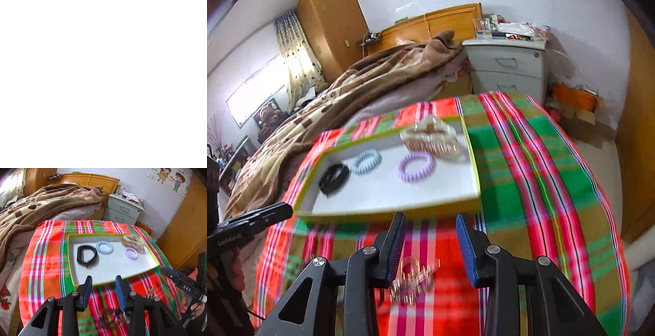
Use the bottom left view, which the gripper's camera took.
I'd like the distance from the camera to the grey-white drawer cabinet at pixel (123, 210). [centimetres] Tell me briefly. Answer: From the lens, the grey-white drawer cabinet at pixel (123, 210) is about 81.5cm away.
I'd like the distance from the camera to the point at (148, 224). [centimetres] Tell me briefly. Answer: From the lens, the point at (148, 224) is about 118.4cm away.
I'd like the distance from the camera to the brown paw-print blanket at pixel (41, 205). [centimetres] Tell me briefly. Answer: From the lens, the brown paw-print blanket at pixel (41, 205) is about 44.8cm away.
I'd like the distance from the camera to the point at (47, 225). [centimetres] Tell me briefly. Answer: From the lens, the point at (47, 225) is about 25.5cm away.
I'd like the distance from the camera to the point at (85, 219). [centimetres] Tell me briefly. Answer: From the lens, the point at (85, 219) is about 65.7cm away.
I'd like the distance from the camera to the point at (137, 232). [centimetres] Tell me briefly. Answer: From the lens, the point at (137, 232) is about 40.3cm away.
